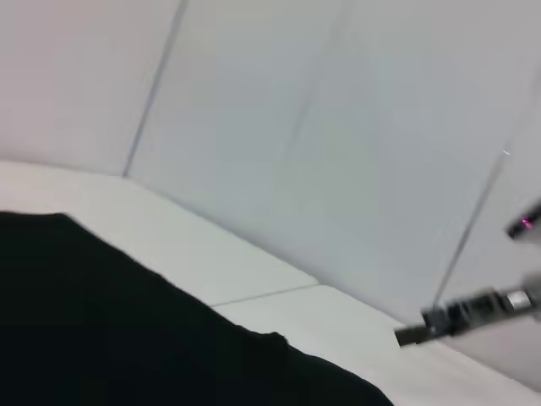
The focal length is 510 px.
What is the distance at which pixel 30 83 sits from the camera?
0.935 metres

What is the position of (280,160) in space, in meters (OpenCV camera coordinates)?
(0.031, -0.090, 1.013)

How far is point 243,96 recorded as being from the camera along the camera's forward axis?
1.049 meters

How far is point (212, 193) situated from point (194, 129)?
14.3 cm

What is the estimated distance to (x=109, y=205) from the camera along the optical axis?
0.929m

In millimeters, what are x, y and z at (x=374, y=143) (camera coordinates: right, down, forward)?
(198, -112, 925)

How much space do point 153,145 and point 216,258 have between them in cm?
40.3

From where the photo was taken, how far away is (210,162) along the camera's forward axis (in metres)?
1.089

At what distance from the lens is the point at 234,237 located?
1.039 metres

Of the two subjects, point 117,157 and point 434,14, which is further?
point 117,157

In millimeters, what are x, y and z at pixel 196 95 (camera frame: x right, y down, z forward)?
(-145, -236, 1098)

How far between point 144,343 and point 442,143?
60.3 centimetres

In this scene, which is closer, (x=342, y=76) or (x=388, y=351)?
(x=388, y=351)

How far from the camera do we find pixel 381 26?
920mm

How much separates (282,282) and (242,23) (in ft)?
1.748

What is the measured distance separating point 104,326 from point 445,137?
0.629 meters

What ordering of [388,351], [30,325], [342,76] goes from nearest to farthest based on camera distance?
[30,325]
[388,351]
[342,76]

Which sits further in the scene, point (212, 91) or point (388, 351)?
point (212, 91)

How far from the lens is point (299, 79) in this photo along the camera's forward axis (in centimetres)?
99.3

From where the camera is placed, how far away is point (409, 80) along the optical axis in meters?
0.898

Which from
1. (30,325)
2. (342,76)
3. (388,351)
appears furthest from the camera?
(342,76)

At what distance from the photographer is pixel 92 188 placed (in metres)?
1.000

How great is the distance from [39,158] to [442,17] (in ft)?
2.569
